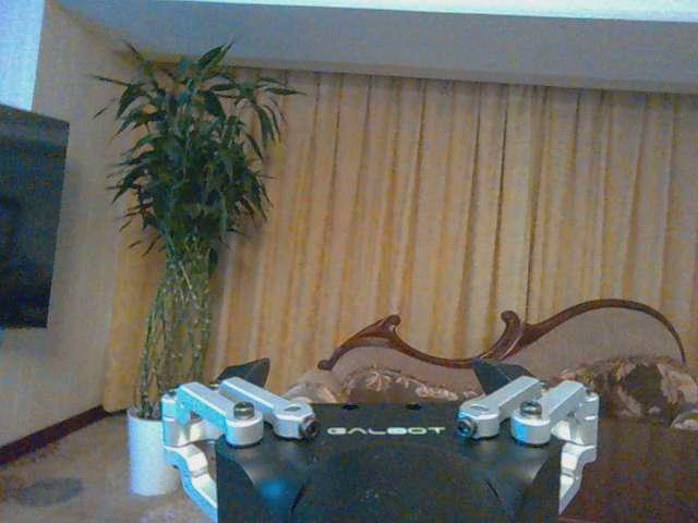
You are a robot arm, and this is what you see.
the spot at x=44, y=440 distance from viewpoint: 230.7 centimetres.
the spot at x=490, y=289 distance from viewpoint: 256.0 centimetres.
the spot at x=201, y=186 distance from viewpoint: 200.3 centimetres.
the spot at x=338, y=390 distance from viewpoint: 183.1 centimetres.
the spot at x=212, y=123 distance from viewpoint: 193.9 centimetres.
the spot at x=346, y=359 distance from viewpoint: 207.1 centimetres.
